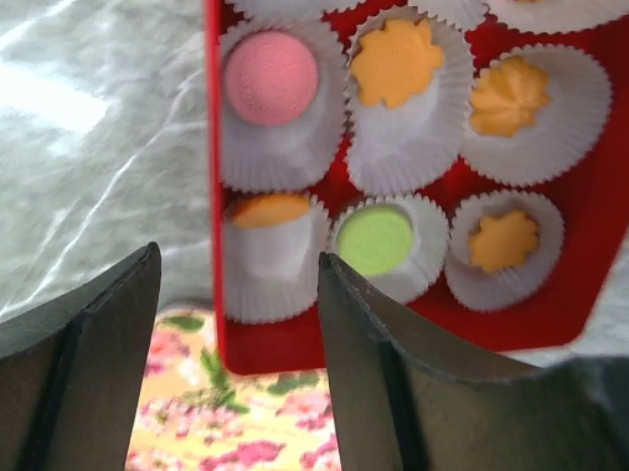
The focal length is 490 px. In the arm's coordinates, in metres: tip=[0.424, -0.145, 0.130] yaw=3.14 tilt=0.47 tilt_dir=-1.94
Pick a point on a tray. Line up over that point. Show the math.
Tray: at (597, 196)
Going straight down, the gripper lands at: (209, 144)
Gap right in the image ≈ 0.199 m
Gap up in the image ≈ -0.025 m
Image right, in the arm's axes = (cos(yaw), sin(yaw)) = (cos(3.14), sin(3.14)) = (-1.000, 0.002)
Image up, in the arm's axes = (-sin(yaw), cos(yaw)) = (-0.002, -1.000)
Move = gap right × image right + gap up × image up = 0.199 × (-1.000, 0.002) + (-0.025) × (-0.002, -1.000) = (-0.199, 0.025) m
New position = tip + move = (0.424, -0.145) + (-0.199, 0.025) = (0.225, -0.120) m
Length of the move = √((-0.199)² + 0.025²) = 0.201 m
Lined up before the move (within 0.02 m)? 0.201 ≥ 0.02, so no
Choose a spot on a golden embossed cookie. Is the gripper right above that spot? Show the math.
Golden embossed cookie: at (503, 242)
Going straight down, the gripper lands at: (209, 144)
Gap right in the image ≈ 0.166 m
Gap up in the image ≈ -0.060 m
Image right, in the arm's axes = (cos(yaw), sin(yaw)) = (cos(3.14), sin(3.14)) = (-1.000, 0.002)
Image up, in the arm's axes = (-sin(yaw), cos(yaw)) = (-0.002, -1.000)
Move = gap right × image right + gap up × image up = 0.166 × (-1.000, 0.002) + (-0.060) × (-0.002, -1.000) = (-0.166, 0.060) m
New position = tip + move = (0.424, -0.145) + (-0.166, 0.060) = (0.258, -0.085) m
Length of the move = √((-0.166)² + 0.060²) = 0.177 m
Lined up (within 0.02 m)? 0.177 ≥ 0.02, so no
